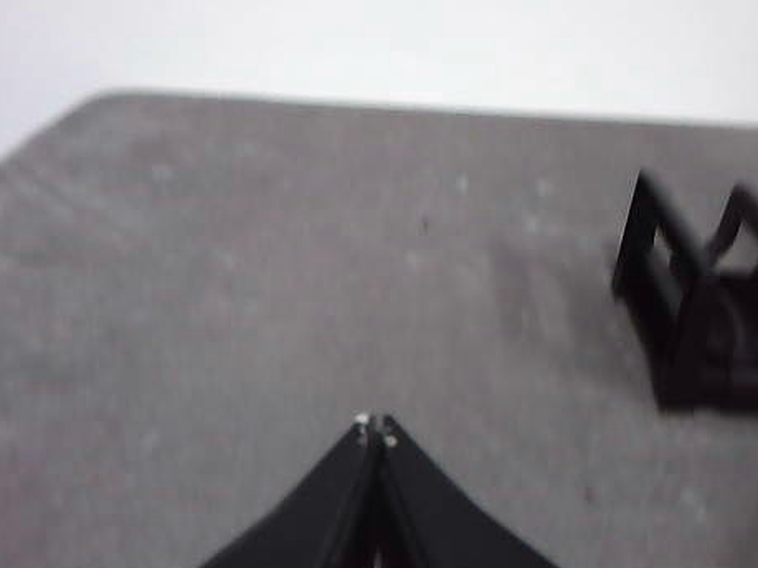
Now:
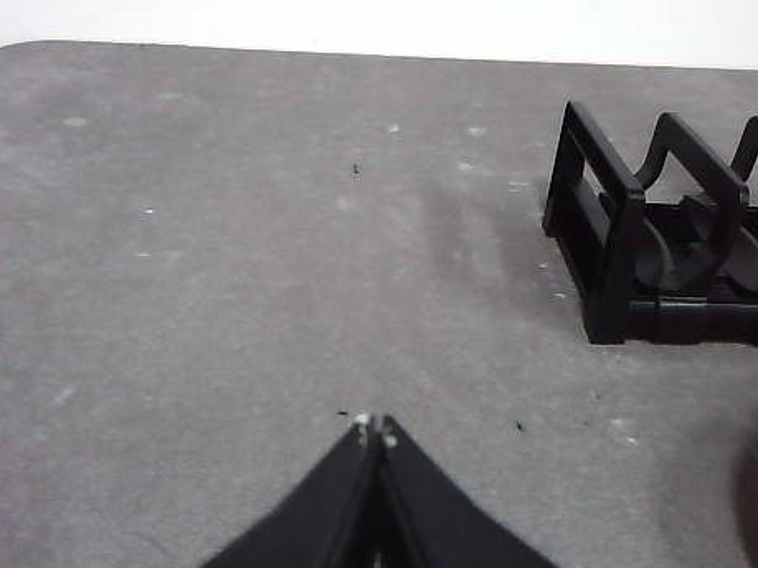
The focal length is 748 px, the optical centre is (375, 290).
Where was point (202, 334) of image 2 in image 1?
[278, 386]
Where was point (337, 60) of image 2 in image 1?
[409, 115]
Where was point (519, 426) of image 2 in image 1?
[587, 494]
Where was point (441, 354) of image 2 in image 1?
[509, 416]
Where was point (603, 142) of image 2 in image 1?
[676, 212]
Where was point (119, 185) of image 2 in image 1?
[202, 236]
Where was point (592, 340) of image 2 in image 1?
[661, 408]
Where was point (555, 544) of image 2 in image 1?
out of view
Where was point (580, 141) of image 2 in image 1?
[652, 209]
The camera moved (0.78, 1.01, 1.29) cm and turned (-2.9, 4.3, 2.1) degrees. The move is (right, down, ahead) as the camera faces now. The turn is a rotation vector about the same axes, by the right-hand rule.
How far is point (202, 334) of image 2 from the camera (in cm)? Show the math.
Match in image 1: (278, 386)
Lens distortion: small
Corrected for the turn = (278, 386) rotated by (2.9, -4.3, -2.1) degrees = (224, 353)
Shift in x = 224 - 202 = 22 px
Pixels from centre = 224 - 375 = -151 px
Depth = (focal length * move right - pixels from centre * move ahead) / shift = (748 * 0.78 - (-151) * 1.29) / 22 = (583.44 - (-194.79)) / 22 = 778.23 / 22 = 35.4 cm
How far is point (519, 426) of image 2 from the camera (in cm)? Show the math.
Match in image 1: (587, 494)
Lens distortion: small
Corrected for the turn = (587, 494) rotated by (2.9, -4.3, -2.1) degrees = (532, 444)
Shift in y = 444 - 426 = 18 px
Pixels from centre = 444 - 290 = 154 px
Depth = (focal length * move down - pixels from centre * move ahead) / shift = (748 * 1.01 - 154 * 1.29) / 18 = (755.48 - 198.66) / 18 = 556.82 / 18 = 30.9 cm
